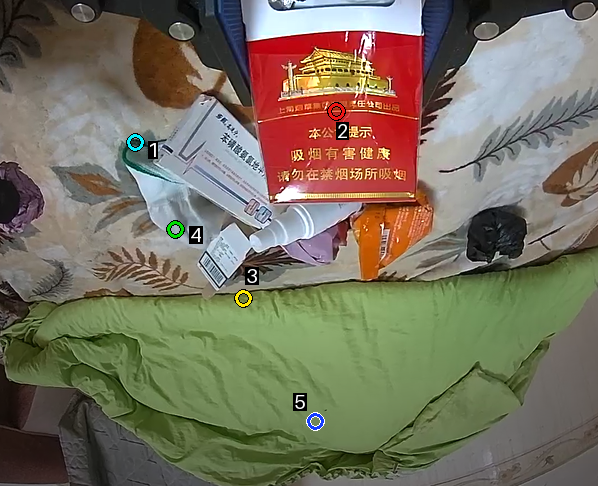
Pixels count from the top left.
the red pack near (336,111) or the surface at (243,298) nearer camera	The red pack near (336,111).
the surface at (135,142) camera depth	22.7 centimeters.
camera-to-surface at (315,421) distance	63.2 centimeters.
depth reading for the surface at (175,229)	25.7 centimeters.
